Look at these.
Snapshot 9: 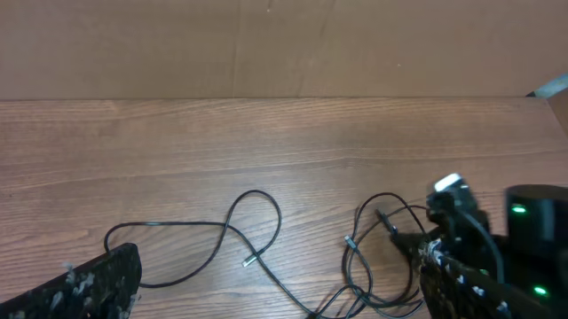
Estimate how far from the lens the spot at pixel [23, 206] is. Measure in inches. 18.4
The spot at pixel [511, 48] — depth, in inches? 23.8
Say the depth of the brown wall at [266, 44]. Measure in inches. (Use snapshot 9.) 19.7
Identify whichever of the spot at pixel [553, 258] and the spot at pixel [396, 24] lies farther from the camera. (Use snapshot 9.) spot at pixel [396, 24]
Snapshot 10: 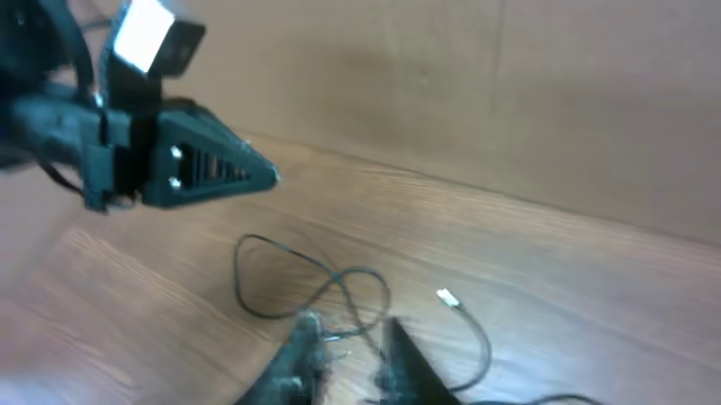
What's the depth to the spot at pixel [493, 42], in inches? 16.3
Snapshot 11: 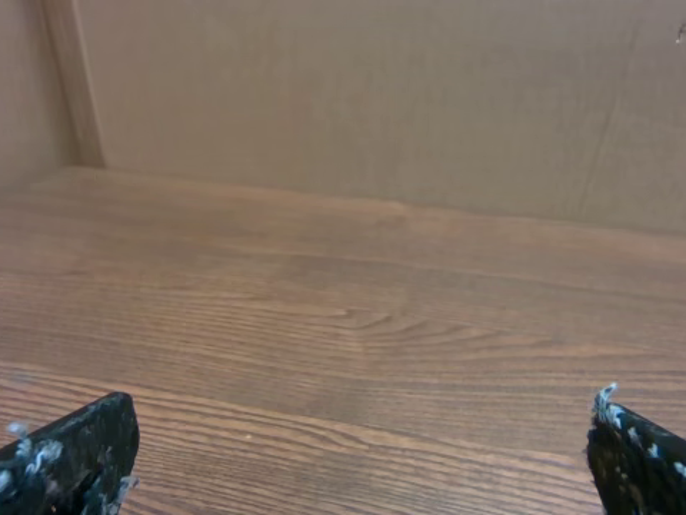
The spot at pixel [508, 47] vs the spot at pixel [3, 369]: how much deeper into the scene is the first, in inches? 6.5
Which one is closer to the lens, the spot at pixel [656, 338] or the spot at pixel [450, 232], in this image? spot at pixel [656, 338]
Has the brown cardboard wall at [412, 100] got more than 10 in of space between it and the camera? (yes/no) yes
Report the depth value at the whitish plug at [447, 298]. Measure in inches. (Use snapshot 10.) 21.9
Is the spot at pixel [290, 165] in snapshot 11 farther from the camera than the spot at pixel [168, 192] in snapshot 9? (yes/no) yes
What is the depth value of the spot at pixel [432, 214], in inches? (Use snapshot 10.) 25.4
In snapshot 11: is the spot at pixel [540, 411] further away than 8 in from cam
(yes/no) yes
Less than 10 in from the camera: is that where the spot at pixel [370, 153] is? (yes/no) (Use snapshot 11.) no
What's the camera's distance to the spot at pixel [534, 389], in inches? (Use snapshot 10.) 18.3
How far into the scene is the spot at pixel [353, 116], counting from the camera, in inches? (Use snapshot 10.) 25.6
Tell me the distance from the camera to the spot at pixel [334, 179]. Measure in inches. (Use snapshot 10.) 29.4
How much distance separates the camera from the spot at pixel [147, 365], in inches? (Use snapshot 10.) 24.3
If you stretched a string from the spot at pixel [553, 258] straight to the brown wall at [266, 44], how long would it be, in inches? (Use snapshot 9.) 18.6
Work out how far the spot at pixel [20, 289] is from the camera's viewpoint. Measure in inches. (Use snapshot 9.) 16.7
